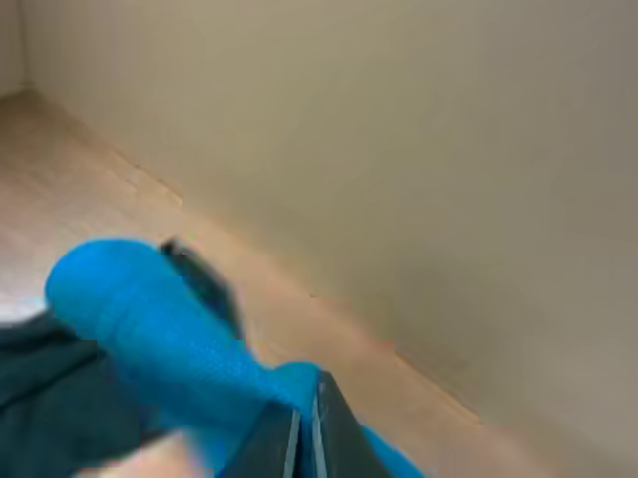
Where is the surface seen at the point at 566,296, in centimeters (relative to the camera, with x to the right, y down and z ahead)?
(25.7, 6.0, 45.0)

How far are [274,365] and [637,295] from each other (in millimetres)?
425

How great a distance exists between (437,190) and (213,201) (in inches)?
12.79

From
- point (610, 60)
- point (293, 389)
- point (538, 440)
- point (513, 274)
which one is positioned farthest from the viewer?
point (538, 440)

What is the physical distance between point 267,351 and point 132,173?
13.42 inches

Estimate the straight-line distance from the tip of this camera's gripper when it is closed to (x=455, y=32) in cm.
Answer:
32.7

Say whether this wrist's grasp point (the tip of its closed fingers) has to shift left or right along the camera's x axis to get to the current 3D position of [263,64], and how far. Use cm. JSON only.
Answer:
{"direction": "left", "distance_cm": 5.3}

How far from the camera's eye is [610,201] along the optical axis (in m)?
0.365

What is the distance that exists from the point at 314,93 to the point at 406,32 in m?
0.110

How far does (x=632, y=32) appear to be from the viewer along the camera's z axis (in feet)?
0.944

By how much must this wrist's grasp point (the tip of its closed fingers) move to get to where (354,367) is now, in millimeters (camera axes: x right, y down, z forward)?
(54, 156, 543)

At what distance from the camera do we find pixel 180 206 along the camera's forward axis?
2.187ft

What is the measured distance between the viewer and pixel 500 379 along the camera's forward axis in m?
0.588

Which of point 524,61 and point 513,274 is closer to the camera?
point 524,61

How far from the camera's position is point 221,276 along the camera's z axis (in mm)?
636

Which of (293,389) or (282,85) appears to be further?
(282,85)

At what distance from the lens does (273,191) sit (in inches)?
21.56

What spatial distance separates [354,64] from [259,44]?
0.327 ft

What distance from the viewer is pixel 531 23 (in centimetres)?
30.9

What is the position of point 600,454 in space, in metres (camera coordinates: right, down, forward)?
(0.388, 0.298, 0.596)

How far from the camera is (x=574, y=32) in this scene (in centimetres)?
30.1

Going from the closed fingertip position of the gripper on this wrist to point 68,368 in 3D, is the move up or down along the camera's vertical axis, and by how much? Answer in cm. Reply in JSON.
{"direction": "down", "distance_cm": 11.2}

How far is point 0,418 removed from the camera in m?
0.427

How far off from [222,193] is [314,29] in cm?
27.7

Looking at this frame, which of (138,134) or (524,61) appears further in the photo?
(138,134)

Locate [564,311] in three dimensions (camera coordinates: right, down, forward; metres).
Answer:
(0.262, 0.078, 0.464)

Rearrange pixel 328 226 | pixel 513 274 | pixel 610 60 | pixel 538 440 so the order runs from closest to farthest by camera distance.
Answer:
pixel 610 60 < pixel 513 274 < pixel 328 226 < pixel 538 440
